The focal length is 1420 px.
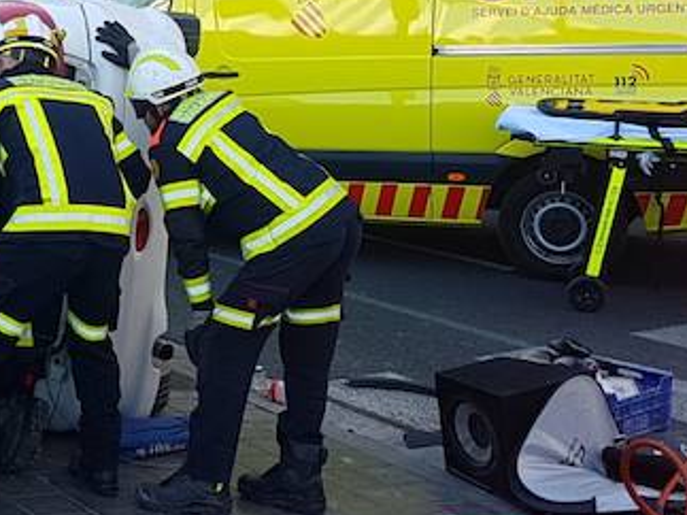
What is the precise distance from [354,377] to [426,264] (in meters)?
2.96

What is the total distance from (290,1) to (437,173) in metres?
1.56

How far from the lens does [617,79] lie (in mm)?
9328

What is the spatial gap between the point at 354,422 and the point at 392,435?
0.22m

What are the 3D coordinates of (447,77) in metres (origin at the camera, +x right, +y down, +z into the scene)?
(0.67, -1.18, 9.51)

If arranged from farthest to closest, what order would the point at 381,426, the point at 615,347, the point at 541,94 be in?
the point at 541,94 → the point at 615,347 → the point at 381,426

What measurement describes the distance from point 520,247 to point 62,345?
4.75m

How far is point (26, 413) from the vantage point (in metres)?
5.20

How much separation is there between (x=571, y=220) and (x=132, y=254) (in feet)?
15.1

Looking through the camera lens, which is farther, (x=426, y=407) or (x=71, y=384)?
(x=426, y=407)

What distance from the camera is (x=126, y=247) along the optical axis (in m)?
4.78

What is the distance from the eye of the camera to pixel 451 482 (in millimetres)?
5592

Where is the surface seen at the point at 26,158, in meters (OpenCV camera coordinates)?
(-1.04, -0.32, 4.59)

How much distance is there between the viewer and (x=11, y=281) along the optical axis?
4.58 meters

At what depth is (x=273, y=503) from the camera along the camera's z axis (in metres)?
5.11

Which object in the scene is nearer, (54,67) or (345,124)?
(54,67)

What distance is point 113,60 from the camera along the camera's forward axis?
519 cm

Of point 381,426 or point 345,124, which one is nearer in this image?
point 381,426

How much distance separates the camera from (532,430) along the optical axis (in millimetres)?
5326

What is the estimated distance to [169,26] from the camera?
550 centimetres

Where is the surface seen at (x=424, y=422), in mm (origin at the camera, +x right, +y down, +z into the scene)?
(341, 719, 6463)

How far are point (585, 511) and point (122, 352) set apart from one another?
1.73 metres

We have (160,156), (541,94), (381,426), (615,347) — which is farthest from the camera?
(541,94)
